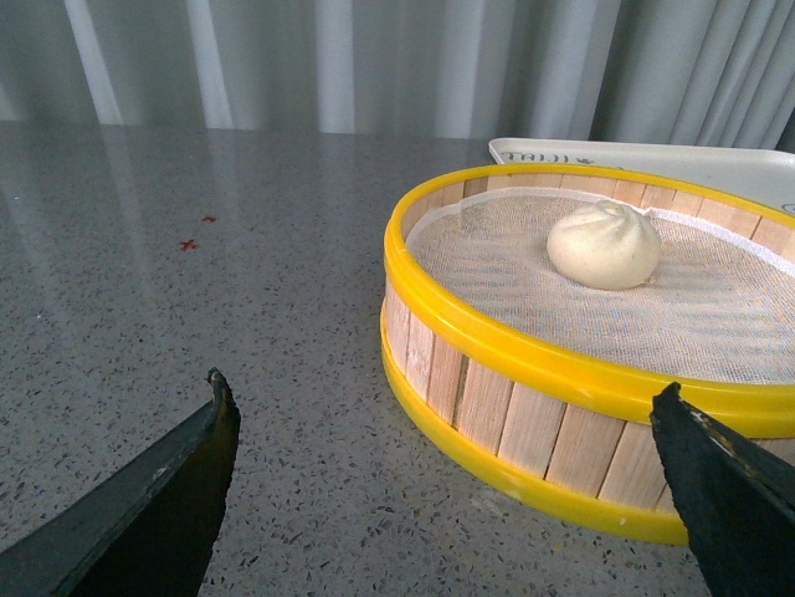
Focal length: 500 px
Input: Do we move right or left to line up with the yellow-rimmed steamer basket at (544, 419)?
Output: The yellow-rimmed steamer basket at (544, 419) is positioned to the gripper's right.
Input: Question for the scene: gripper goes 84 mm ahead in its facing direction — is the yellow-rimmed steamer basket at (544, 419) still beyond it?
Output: no
